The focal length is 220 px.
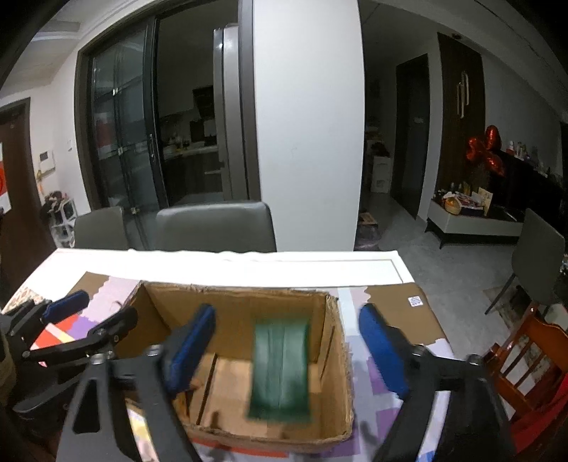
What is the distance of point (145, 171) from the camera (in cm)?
131.8

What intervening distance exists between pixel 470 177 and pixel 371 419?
2616 millimetres

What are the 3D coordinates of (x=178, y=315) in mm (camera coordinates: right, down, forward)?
(-141, 92, 250)

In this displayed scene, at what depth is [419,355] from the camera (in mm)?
67

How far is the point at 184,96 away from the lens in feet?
8.55

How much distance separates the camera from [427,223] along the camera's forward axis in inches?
81.86

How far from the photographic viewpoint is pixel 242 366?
0.930ft

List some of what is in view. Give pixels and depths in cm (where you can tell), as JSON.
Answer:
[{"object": "flat cardboard sheet", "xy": [401, 312], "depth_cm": 36.4}, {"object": "dark green packet", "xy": [280, 366]}]

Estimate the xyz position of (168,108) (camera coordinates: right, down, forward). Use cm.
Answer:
(-195.6, -223.9, 270.1)

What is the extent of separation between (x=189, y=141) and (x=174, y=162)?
0.53 metres

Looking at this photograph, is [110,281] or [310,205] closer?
[110,281]

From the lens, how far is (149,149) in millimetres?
1186

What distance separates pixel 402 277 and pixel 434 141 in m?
2.18

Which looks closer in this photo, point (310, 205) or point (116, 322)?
point (116, 322)

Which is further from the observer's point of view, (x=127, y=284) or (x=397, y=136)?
(x=397, y=136)

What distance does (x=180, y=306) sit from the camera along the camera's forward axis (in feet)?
0.79

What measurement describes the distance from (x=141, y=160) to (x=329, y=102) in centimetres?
133.3

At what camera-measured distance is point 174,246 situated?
591 millimetres
